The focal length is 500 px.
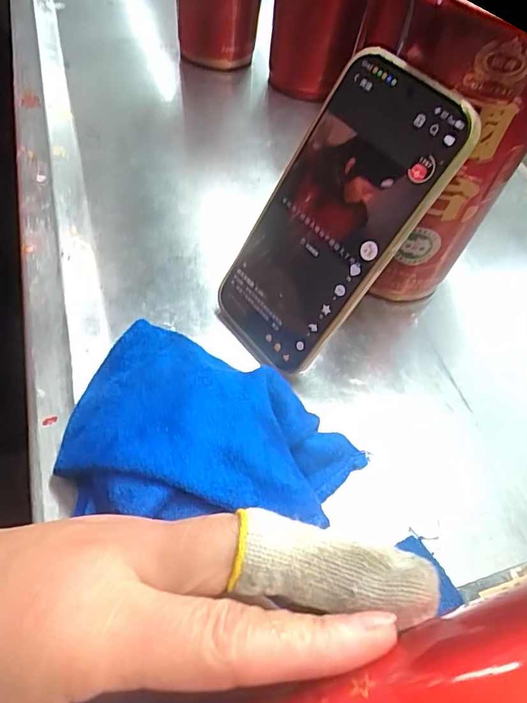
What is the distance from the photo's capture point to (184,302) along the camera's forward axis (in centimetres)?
31.3

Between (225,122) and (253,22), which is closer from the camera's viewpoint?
(225,122)

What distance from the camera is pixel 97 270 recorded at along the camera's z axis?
0.326 meters

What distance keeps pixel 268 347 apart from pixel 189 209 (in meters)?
0.132

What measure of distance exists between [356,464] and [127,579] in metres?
0.151

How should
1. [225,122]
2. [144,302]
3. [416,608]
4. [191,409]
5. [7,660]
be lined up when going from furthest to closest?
[225,122]
[144,302]
[191,409]
[416,608]
[7,660]

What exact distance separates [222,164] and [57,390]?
227 millimetres

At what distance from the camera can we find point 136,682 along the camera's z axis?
0.122 m

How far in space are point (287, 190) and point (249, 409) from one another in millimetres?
121

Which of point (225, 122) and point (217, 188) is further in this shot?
point (225, 122)

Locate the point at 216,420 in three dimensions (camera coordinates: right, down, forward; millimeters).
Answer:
(-20, 30, 218)

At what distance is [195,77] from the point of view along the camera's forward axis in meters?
0.467

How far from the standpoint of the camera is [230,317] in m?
0.306

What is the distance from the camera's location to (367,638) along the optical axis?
13.0cm

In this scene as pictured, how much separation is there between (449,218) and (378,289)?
0.065 metres

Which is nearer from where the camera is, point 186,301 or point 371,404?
point 186,301

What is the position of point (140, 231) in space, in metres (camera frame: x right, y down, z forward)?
(-0.085, -0.083, 0.347)

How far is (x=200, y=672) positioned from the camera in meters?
0.123

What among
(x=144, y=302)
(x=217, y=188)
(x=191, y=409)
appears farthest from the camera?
(x=217, y=188)

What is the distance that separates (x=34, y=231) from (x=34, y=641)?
0.273 m

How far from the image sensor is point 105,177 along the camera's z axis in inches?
14.77

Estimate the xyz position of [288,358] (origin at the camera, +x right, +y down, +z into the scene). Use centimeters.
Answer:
(1.4, 0.4, 28.2)

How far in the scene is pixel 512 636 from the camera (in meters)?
0.128
